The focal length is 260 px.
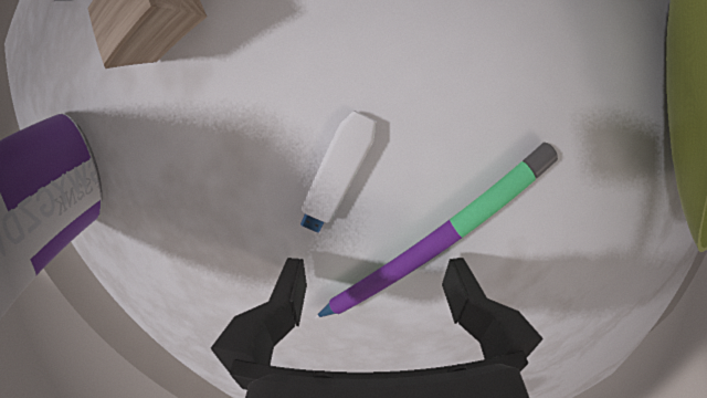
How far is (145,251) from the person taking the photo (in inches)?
4.68

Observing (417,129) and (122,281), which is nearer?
(417,129)

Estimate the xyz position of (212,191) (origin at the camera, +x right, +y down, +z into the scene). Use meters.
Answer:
(-0.059, -0.003, 0.097)

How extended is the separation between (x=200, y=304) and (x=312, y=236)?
10.3cm

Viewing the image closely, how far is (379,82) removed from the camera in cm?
7.6

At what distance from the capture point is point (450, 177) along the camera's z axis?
0.296ft

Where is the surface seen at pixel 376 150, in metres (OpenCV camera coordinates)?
(0.008, -0.016, 0.087)

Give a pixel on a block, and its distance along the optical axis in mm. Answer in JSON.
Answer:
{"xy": [140, 28], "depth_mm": 43}

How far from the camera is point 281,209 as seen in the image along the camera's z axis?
3.92 inches

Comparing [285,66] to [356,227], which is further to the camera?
[356,227]

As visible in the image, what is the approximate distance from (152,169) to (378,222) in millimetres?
105

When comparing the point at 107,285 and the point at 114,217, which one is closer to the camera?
the point at 114,217

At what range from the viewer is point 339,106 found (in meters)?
0.080

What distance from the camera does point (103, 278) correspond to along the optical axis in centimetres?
14.4

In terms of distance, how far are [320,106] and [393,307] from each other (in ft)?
0.337

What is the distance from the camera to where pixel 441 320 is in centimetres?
13.0

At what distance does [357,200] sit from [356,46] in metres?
0.054

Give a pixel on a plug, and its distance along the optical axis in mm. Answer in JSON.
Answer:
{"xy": [338, 169], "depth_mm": 85}

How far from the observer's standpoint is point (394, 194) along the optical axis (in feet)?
0.309

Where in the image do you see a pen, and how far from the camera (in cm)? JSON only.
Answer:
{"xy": [446, 231], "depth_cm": 9.3}
